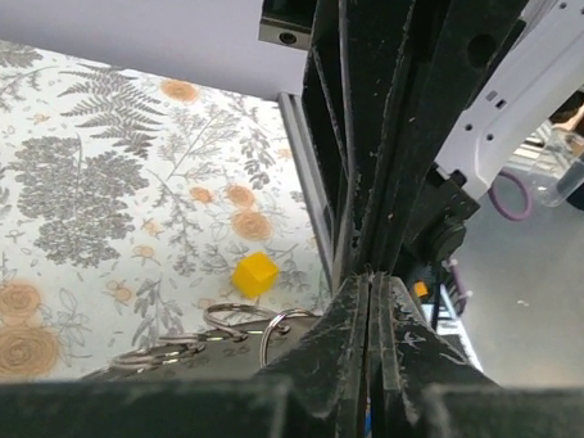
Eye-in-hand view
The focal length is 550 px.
What's the distance to the spot at pixel (17, 335) from the camera position in inches? Answer in JSON. -> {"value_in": 15.4}
From the camera, how far is the spot at pixel (44, 248) in inches? Answer in JSON. -> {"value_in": 17.6}
please estimate depth for the spot at pixel (552, 167)
(in inches) Answer in JSON. -> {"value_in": 32.6}
Is the spot at pixel (135, 138) nearer the camera than the spot at pixel (570, 234) is? Answer in JSON. -> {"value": true}
distance camera the spot at pixel (565, 175)
(in inches) Answer in JSON. -> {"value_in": 30.6}
